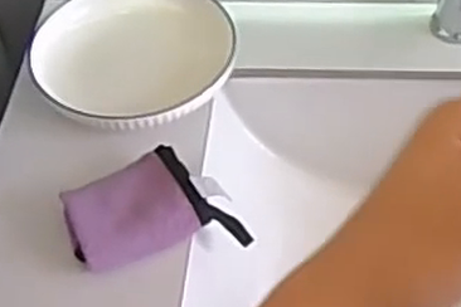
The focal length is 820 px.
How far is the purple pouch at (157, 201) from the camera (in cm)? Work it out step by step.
Edge pixels: (65, 219), (224, 192)
True span ~ 12.5 cm
Span in pixels = sqrt((224 - 65)**2 + (219 - 192)**2) = 161 px
Distance from the camera = focal length * true span / span in pixels = 820 * 12.5 / 161 = 63.7 cm
